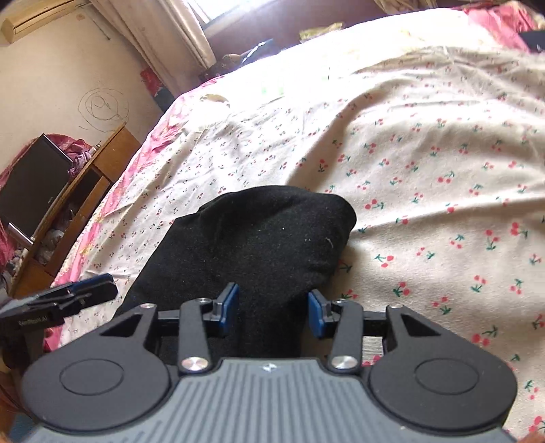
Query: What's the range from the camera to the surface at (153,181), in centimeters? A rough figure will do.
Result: Roughly 52 cm.
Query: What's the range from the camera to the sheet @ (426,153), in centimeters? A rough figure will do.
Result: Roughly 22 cm.
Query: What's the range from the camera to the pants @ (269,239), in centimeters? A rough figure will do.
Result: Roughly 18 cm.
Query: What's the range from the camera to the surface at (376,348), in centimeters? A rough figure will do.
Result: Roughly 14 cm.
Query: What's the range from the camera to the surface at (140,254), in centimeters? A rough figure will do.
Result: Roughly 40 cm.
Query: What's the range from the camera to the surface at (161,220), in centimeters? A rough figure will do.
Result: Roughly 43 cm.
